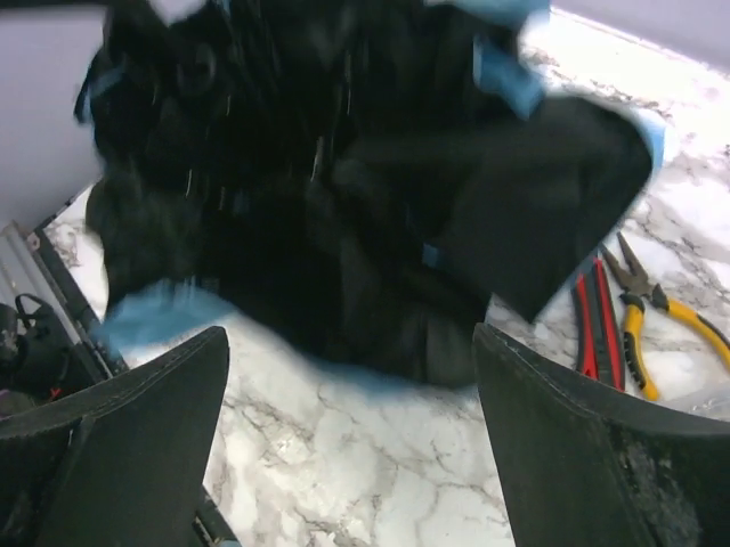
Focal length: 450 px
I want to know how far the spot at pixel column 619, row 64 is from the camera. 532 mm
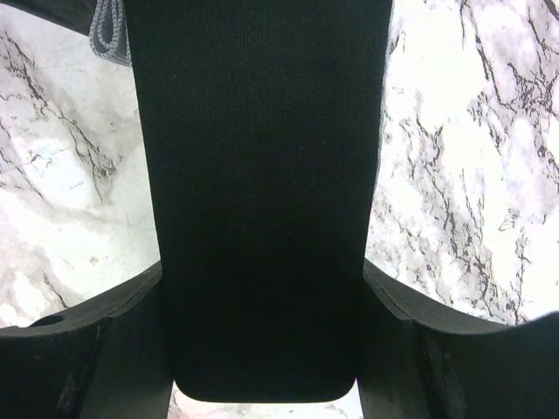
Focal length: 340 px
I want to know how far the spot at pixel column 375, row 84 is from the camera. 87 mm
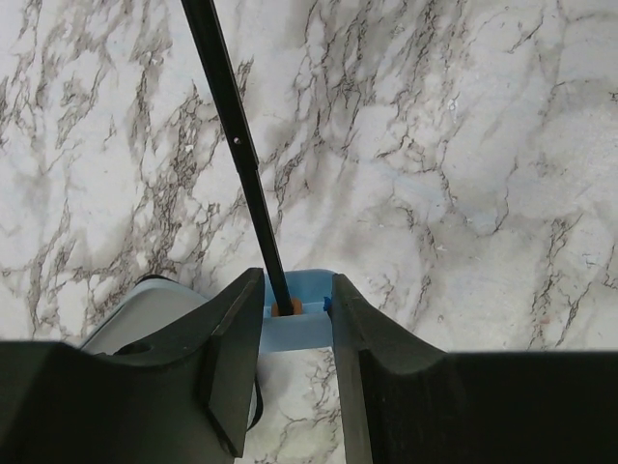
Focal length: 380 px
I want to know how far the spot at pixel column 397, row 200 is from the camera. 282 mm
